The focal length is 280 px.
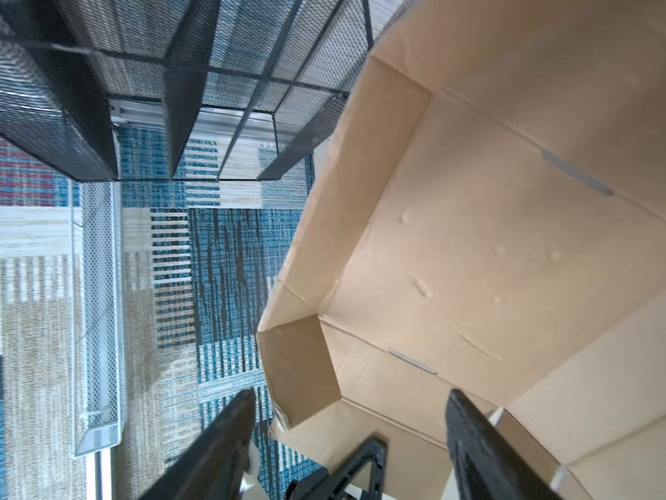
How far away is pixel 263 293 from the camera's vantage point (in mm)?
623

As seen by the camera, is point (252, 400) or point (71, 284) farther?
point (71, 284)

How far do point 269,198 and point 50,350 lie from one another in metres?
0.433

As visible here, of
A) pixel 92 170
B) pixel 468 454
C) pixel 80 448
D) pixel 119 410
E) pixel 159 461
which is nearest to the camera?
pixel 468 454

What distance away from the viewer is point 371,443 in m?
0.219

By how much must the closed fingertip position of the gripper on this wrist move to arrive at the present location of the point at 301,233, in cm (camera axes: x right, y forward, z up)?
(-2.2, 6.6, 5.8)

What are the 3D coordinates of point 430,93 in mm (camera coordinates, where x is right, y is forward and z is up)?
(45, 125, 67)

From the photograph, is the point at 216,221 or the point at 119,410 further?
the point at 216,221

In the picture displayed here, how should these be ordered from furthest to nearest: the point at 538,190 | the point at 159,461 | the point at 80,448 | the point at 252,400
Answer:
the point at 159,461 > the point at 80,448 > the point at 538,190 > the point at 252,400

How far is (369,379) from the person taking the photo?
218mm

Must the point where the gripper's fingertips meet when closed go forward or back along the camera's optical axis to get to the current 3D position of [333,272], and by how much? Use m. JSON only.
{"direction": "forward", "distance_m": 0.098}

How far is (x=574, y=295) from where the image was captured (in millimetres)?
164

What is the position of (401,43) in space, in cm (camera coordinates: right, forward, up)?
(2.7, 10.7, 7.6)

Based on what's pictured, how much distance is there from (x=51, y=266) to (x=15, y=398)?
18.7 centimetres

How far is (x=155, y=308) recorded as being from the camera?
0.539 m

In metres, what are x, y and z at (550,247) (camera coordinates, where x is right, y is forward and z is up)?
(0.125, 0.153, 0.001)

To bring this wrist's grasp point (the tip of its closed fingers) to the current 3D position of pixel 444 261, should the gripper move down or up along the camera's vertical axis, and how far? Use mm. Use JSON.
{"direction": "up", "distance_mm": 43}

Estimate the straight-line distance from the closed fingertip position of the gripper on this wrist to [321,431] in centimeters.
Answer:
15.2

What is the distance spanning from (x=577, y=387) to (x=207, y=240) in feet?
1.926

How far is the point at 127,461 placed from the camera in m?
0.508

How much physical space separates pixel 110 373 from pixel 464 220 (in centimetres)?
57.2

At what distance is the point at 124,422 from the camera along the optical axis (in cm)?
46.8

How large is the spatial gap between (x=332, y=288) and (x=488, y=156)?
0.124 metres

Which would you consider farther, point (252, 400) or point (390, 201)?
point (390, 201)

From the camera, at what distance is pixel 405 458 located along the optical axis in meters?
0.225

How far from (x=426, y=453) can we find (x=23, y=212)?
25.50 inches

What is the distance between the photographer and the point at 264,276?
2.049ft
